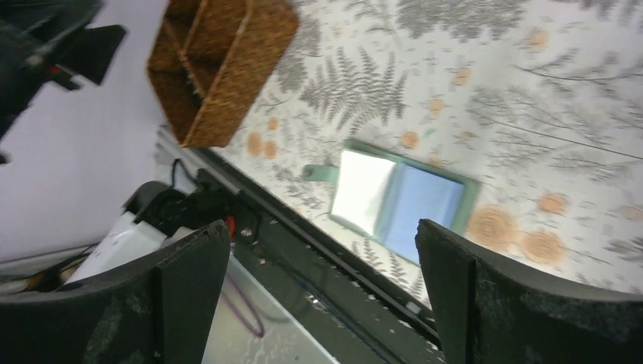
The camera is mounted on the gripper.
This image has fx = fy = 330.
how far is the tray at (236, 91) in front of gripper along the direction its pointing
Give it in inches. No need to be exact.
About 12 inches along the axis.
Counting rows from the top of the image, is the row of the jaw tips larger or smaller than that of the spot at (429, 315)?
The row number is smaller for the jaw tips.
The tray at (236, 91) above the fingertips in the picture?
Yes.
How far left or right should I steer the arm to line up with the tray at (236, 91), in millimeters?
125 millimeters left.
